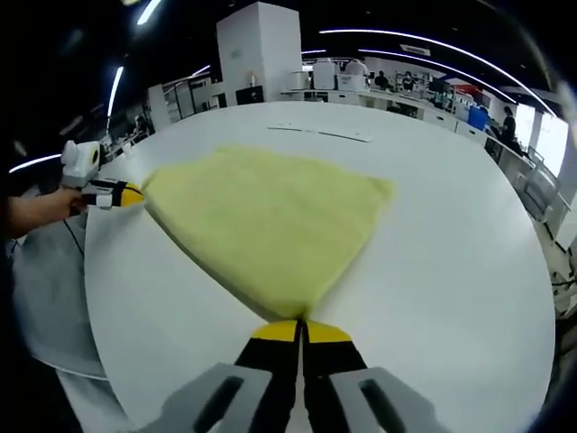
Q1. From this vantage point, how far off is the spot at pixel (366, 306)? Measure in cm. Use a full sentence.
A1. The camera sees the spot at pixel (366, 306) at a depth of 13.0 centimeters.

Q2. From this vantage point, how far off is the spot at pixel (407, 285)? Measure in cm. Use a full sentence.
A2. The camera sees the spot at pixel (407, 285) at a depth of 13.7 centimeters.

Q3. From this vantage point, how far off is the spot at pixel (353, 101)? Measure in cm. Use a full sentence.
A3. The camera sees the spot at pixel (353, 101) at a depth of 176.8 centimeters.

Q4. From this vantage point, how far off is the spot at pixel (160, 198)? Measure in cm. Use a full sentence.
A4. The camera sees the spot at pixel (160, 198) at a depth of 24.2 centimeters.

Q5. From this vantage point, how far off is the spot at pixel (417, 124)? Measure in cm. Use a full sentence.
A5. The camera sees the spot at pixel (417, 124) at a depth of 52.7 centimeters.

Q6. From this vantage point, how far off is the spot at pixel (181, 339)? Measure in cm. Use a full sentence.
A6. The camera sees the spot at pixel (181, 339) at a depth of 10.8 centimeters.

Q7. Can you tell how far the spot at pixel (227, 300) is from the camera? Measure in cm. Use a full sentence.
A7. From where the picture was taken, the spot at pixel (227, 300) is about 13.6 centimeters away.

